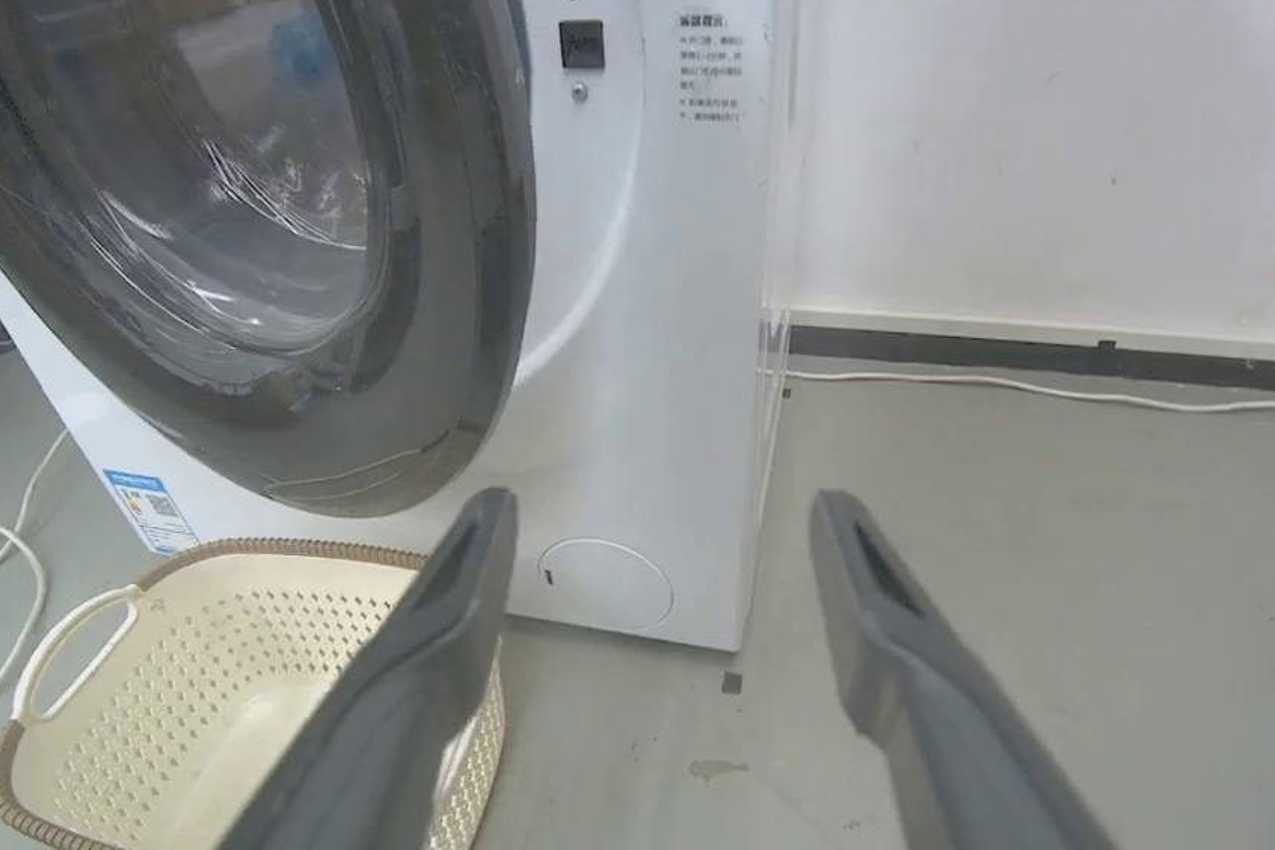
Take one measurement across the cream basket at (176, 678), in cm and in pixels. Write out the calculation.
Real size ~ 24.1 cm
Opposite edges: (53, 848), (278, 541)
Apparent size = sqrt((278 - 53)**2 + (848 - 541)**2) = 381 px
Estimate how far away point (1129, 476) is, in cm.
81.0
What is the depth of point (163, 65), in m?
0.45
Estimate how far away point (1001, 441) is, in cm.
87.0
